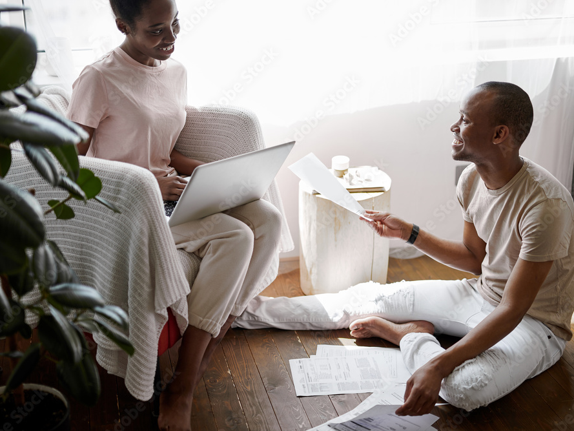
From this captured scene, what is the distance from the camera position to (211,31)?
2.20 metres

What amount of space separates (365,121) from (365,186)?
417 mm

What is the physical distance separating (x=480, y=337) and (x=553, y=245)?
309 mm

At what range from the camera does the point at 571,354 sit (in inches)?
74.4

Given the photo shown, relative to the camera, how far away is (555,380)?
5.78 feet

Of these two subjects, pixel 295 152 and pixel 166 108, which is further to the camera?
pixel 295 152

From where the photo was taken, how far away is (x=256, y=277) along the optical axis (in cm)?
170

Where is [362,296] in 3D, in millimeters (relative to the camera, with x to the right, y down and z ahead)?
(263, 283, 2044)

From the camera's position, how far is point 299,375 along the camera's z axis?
1780 mm

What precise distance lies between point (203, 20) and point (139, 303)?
48.5 inches

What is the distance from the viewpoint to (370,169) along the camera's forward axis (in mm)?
2357

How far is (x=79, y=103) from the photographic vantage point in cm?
161

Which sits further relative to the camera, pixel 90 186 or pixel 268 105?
pixel 268 105

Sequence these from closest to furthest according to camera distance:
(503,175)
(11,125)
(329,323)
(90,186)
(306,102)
(11,125), (90,186), (503,175), (329,323), (306,102)

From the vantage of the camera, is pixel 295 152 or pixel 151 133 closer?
pixel 151 133

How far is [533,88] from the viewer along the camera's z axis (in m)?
2.56

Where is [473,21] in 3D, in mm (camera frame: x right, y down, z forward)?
(757, -786, 2389)

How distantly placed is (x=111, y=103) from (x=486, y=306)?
128 cm

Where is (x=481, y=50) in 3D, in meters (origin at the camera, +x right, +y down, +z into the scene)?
(0.81, -0.69, 2.44)

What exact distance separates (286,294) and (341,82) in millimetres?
889

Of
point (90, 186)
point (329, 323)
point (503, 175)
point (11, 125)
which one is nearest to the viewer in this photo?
point (11, 125)

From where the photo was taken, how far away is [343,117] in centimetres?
246

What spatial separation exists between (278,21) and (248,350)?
1.24 m
